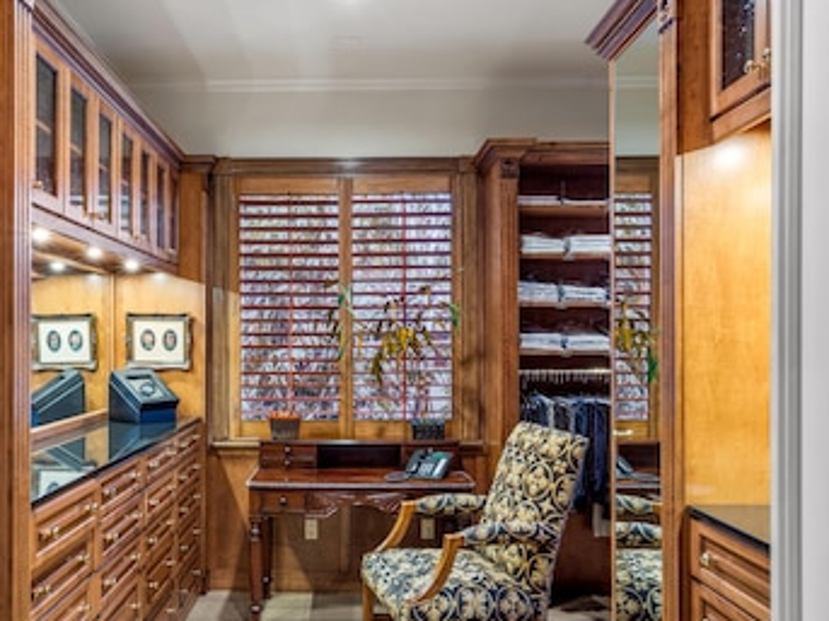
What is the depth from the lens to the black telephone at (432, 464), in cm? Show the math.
Edge pixels: (408, 463), (450, 467)
Actual size across the view ≈ 21.6 cm
Size in the image = √((450 - 408)² + (467 - 463)²) = 42 px
Focal length ≈ 790 px
Distance = focal length · actual size / size in the image = 790 · 21.6 / 42 = 406.3 cm
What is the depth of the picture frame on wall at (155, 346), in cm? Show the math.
Edge pixels: (125, 341), (193, 341)
Actual size across the view ≈ 36.2 cm
Size in the image = 193 - 125 = 68 px
Distance = focal length · actual size / size in the image = 790 · 36.2 / 68 = 420.6 cm
